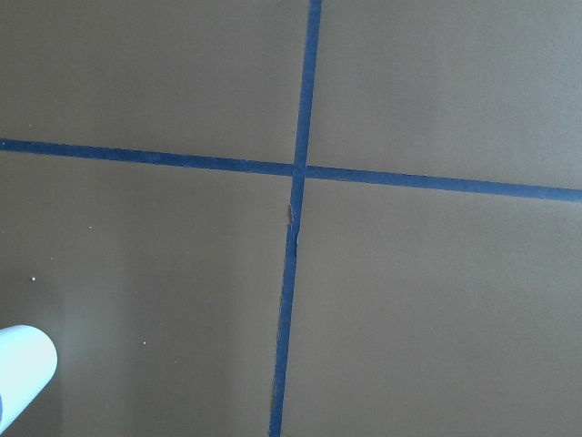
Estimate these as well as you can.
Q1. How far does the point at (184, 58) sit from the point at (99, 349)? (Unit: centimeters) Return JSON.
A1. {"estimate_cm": 25.4}

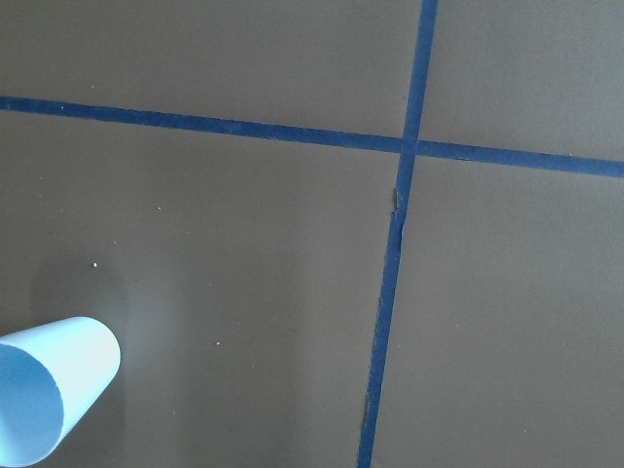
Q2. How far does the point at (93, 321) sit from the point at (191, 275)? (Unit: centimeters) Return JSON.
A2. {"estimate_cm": 8.0}

